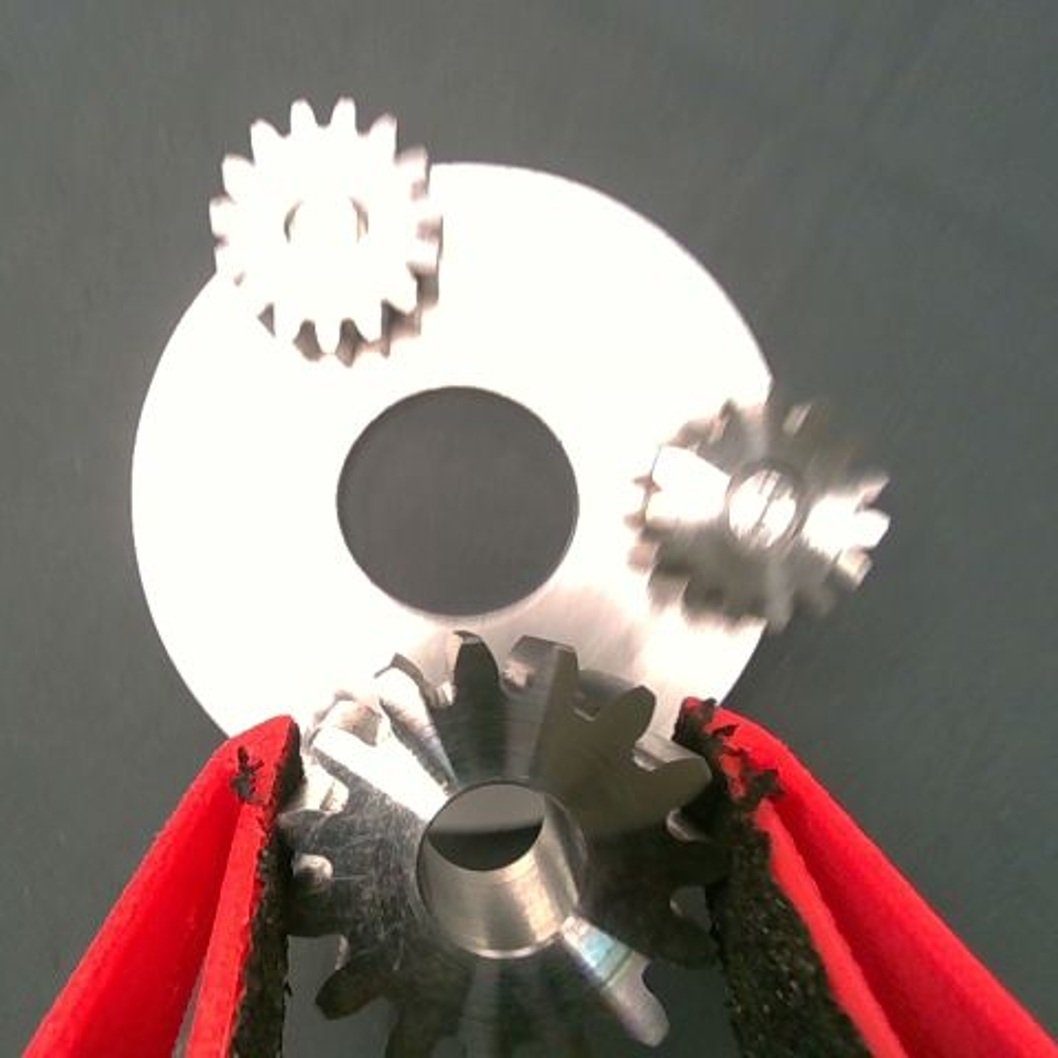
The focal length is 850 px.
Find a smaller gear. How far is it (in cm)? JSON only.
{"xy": [325, 225], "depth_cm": 15.5}
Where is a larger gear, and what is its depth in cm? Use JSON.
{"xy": [530, 946], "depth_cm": 7.6}
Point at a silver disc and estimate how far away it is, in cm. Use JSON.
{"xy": [574, 314], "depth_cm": 18.1}
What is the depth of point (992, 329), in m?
0.19
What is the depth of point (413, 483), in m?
0.19
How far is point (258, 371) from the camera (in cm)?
18.0
